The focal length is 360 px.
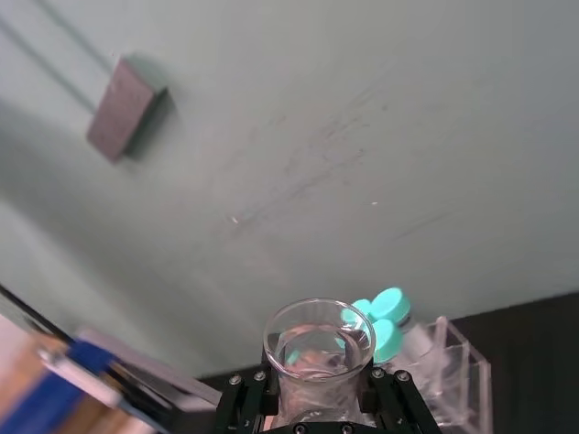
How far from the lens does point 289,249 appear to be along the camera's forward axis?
871mm

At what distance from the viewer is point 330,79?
23.47 inches

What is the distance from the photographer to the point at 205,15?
2.016ft

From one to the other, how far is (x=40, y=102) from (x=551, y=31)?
3.537 ft

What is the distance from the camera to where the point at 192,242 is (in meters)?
1.01

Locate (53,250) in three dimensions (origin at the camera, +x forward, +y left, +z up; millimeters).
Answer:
(1415, 934, -132)

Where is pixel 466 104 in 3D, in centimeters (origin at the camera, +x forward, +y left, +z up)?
(53.7, -26.6, 16.8)

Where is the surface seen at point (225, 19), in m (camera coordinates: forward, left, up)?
(0.607, 0.108, 0.334)

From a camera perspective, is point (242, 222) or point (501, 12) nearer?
point (501, 12)

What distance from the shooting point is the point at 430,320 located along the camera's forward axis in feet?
2.71

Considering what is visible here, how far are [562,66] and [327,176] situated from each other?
1.274ft

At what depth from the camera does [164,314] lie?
1.35 meters

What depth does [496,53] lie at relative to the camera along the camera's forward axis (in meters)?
0.49

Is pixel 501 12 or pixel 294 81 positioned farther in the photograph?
pixel 294 81

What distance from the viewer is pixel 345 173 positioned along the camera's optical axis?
68.8cm

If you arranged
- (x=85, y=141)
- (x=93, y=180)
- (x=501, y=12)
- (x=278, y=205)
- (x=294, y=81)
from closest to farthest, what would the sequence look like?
(x=501, y=12), (x=294, y=81), (x=278, y=205), (x=85, y=141), (x=93, y=180)

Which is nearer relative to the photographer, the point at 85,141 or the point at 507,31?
the point at 507,31

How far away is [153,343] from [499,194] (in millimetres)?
1482

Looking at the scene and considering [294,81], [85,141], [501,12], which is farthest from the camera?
[85,141]

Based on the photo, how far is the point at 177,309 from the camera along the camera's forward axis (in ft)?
4.25

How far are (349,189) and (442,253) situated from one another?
0.22 meters

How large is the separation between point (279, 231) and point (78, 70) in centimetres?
58.3

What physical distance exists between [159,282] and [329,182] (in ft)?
2.57
